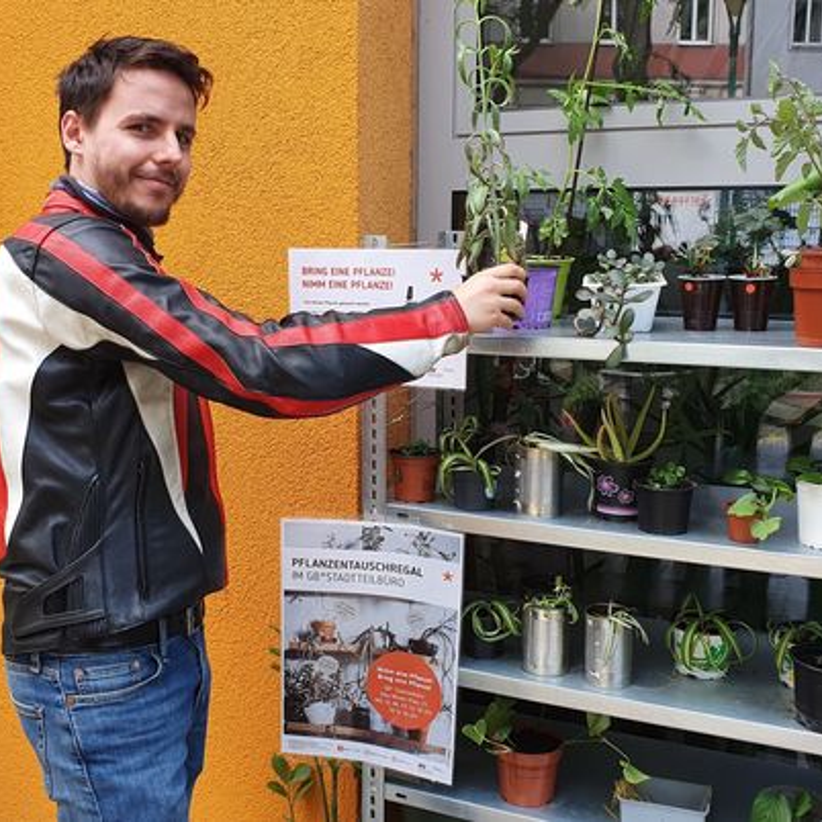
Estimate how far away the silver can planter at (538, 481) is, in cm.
192.1
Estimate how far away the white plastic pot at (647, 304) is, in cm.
187.2
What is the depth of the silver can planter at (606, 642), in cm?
188.9
